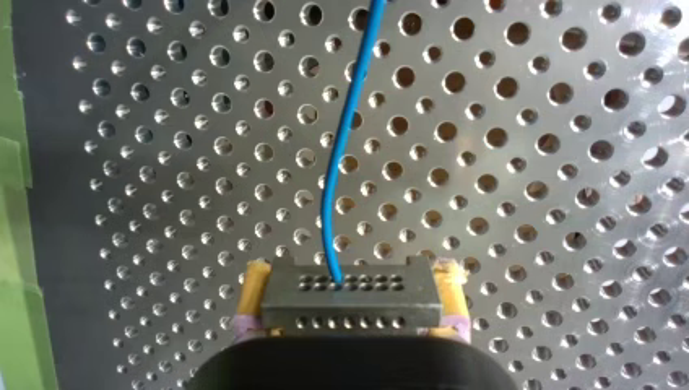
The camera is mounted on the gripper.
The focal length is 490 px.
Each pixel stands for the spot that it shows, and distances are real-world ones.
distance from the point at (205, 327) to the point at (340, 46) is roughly 0.168 metres
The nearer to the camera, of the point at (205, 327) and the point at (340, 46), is the point at (340, 46).
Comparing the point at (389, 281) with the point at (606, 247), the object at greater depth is the point at (606, 247).
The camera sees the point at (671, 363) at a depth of 0.222 metres.
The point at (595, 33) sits 0.180 metres from the camera.
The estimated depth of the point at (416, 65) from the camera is 0.197 metres.
